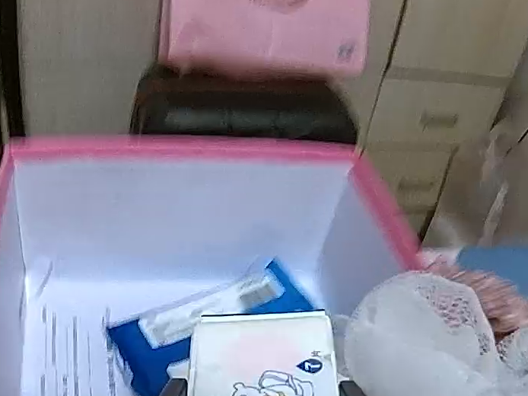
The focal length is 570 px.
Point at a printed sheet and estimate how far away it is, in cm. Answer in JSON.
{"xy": [70, 370], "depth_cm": 31.3}
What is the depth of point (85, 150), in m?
0.292
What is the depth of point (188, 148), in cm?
30.7
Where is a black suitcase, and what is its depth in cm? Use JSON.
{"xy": [245, 103], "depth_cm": 84.9}
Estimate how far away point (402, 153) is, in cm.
126.2
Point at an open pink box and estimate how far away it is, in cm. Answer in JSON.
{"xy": [176, 149], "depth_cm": 30.5}
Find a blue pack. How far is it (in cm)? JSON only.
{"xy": [176, 317], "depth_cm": 33.4}
